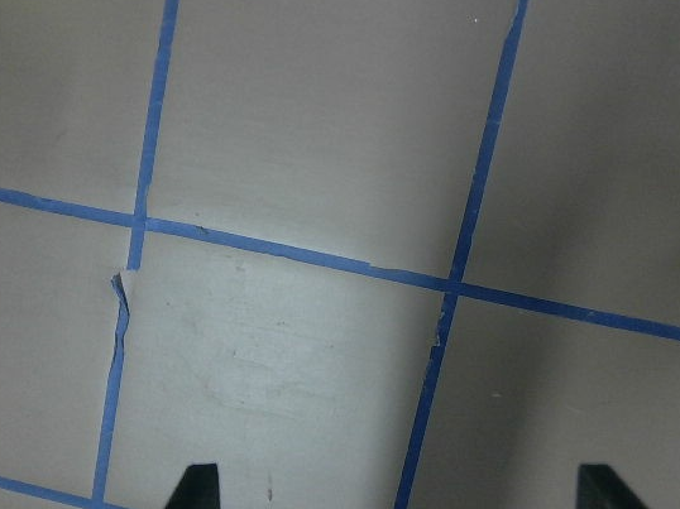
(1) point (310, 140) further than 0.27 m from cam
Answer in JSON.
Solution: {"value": true}
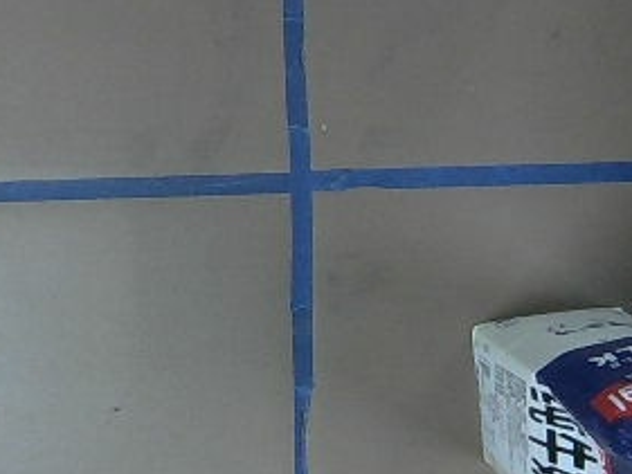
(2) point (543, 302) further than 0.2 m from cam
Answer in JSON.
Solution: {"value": true}
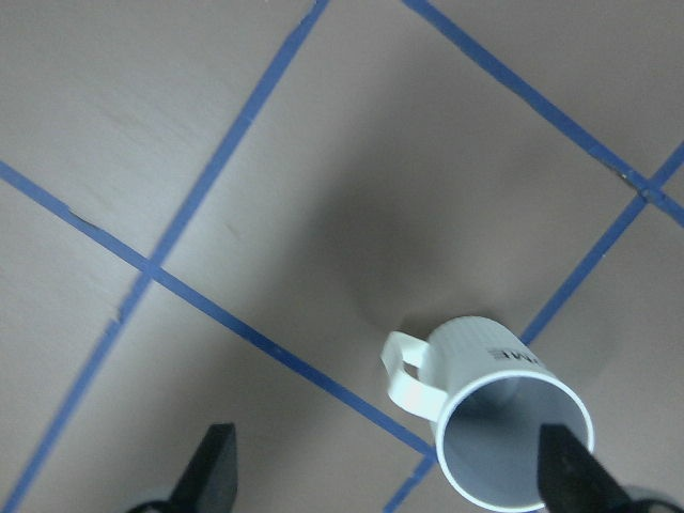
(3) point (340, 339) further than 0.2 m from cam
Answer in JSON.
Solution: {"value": true}
